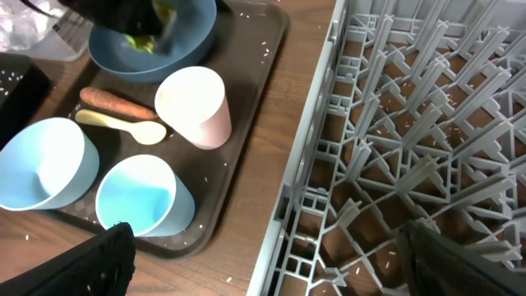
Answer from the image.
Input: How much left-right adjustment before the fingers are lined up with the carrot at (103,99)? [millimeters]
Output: 226 left
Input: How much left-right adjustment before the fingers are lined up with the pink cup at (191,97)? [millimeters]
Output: 85 left
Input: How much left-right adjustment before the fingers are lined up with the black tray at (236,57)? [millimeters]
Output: 40 left
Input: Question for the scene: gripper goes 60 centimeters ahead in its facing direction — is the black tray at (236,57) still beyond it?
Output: no
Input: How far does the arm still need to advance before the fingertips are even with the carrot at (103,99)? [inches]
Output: 11.7
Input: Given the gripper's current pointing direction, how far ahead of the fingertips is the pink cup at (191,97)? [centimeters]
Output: 24.2
